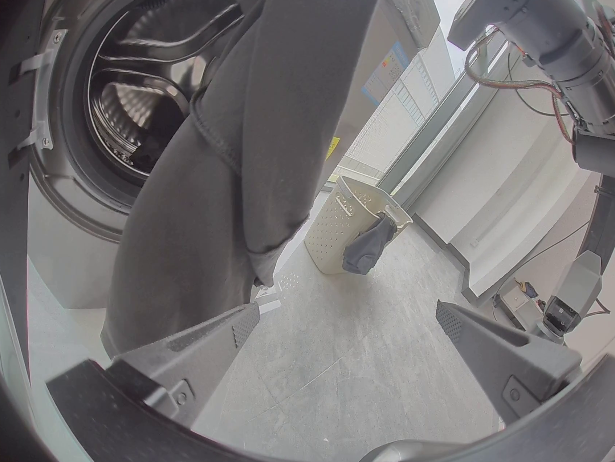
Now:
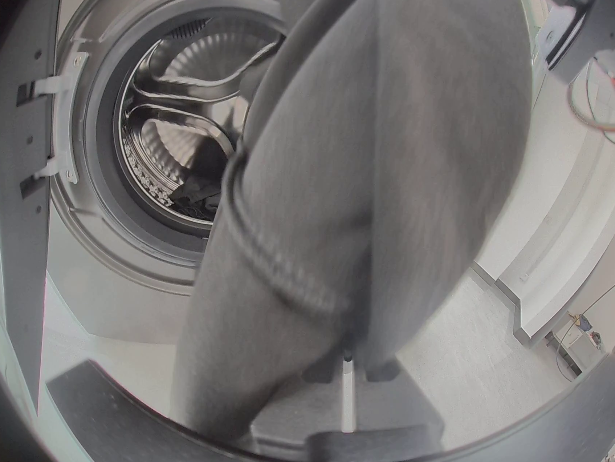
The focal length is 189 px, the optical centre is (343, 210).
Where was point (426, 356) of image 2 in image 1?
[378, 306]
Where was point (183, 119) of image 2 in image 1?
[141, 80]
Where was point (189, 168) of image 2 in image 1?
[146, 129]
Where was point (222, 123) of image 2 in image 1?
[179, 82]
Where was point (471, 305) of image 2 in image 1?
[422, 264]
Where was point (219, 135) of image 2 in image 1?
[176, 93]
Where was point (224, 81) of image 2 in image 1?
[184, 42]
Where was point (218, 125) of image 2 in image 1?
[175, 85]
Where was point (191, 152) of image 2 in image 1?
[148, 113]
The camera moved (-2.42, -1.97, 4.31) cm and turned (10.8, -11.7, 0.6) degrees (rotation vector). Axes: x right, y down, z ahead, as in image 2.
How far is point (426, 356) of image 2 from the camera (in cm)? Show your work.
Same point in image 1: (378, 306)
Lens distortion: too large to triangulate
Depth by eye ≈ 60.5 cm
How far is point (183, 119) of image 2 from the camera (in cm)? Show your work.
Same point in image 1: (141, 80)
Lens distortion: too large to triangulate
Depth by eye ≈ 31.2 cm
